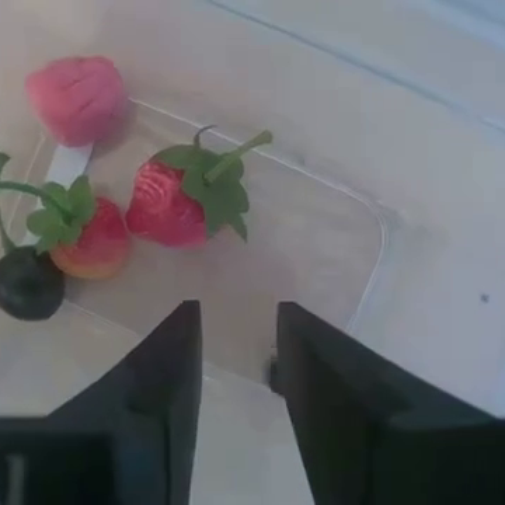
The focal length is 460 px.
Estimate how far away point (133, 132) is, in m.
0.161
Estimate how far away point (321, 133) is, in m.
0.158
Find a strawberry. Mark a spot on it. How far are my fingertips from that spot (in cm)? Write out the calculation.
Where the fingertips would meet: at (246, 331), depth ≈ 10.9 cm
Strawberry: at (190, 194), depth ≈ 13.0 cm
Forward = object depth - fingertip depth = 13.0 - 10.9 = 2.1 cm
Right of the fingertips ≈ -1.4 cm
Down from the fingertips ≈ -3.5 cm
Total distance = √(forward² + right² + down²) = √(2.1² + (-1.4)² + (-3.5)²) = 4.3 cm
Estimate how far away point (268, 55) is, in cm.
15.8
